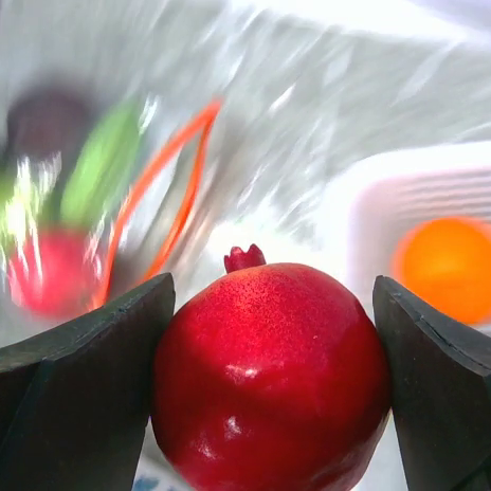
Pick the nearer of the green fruit near (96, 184) and the red fruit near (271, 401).

red fruit

Can you estimate how long the green fruit near (96, 184) is in cm? Leave out the unit.

13.2

